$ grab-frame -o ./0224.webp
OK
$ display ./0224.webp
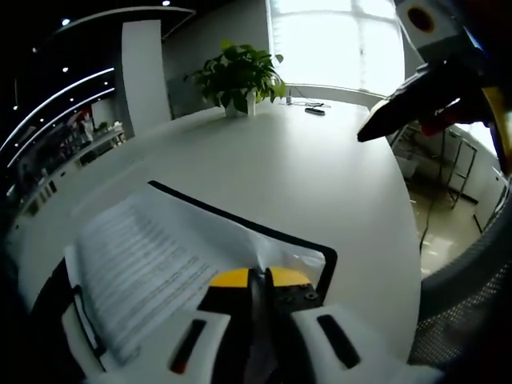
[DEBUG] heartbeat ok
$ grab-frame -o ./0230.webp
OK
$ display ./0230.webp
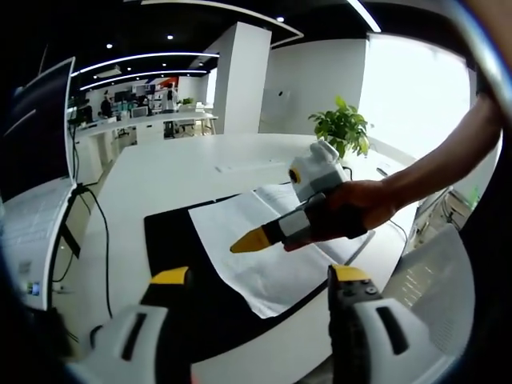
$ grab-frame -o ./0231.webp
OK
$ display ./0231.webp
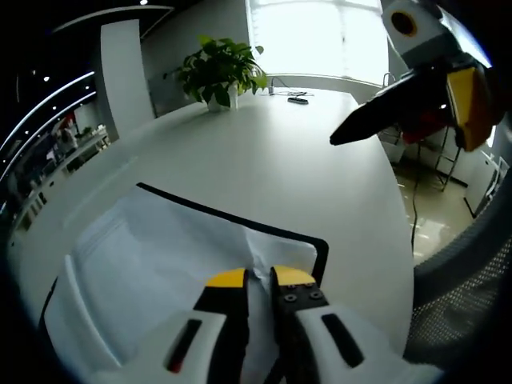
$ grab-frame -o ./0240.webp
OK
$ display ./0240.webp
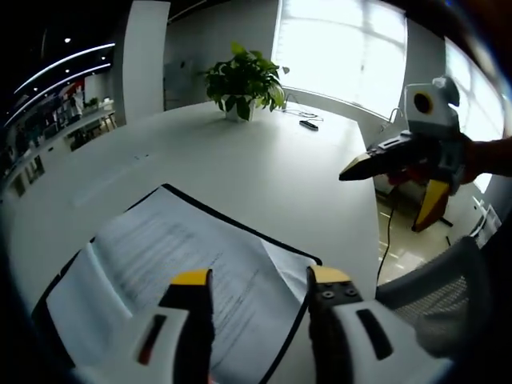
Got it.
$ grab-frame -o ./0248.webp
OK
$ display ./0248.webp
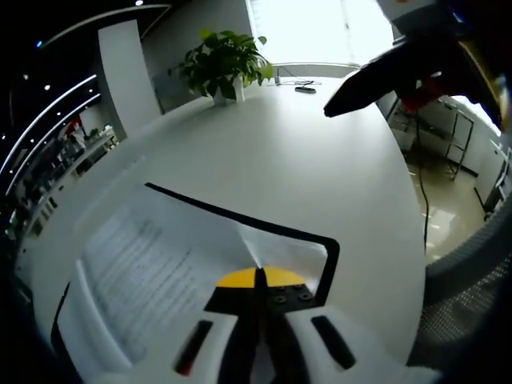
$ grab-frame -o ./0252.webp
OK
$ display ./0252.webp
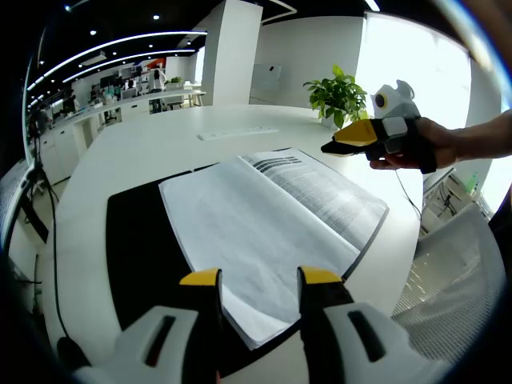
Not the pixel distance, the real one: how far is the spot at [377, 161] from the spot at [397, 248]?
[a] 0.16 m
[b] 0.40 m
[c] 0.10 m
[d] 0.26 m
a
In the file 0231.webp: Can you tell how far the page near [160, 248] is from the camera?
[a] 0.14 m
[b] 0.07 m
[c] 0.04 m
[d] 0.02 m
a
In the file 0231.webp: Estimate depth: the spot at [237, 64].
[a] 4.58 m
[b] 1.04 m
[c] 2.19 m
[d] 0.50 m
d
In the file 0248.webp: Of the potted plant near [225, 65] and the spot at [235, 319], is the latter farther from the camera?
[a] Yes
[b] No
b
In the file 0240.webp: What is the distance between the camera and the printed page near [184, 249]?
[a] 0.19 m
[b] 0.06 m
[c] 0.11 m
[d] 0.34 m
a
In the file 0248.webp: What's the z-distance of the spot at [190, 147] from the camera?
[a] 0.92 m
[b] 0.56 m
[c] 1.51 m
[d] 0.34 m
d
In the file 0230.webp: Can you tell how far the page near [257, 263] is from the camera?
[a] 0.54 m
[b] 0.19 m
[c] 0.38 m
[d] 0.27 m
d
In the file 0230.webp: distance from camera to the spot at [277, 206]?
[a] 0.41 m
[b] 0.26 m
a
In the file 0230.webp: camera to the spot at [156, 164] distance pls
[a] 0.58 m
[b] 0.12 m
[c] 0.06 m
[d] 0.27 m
a
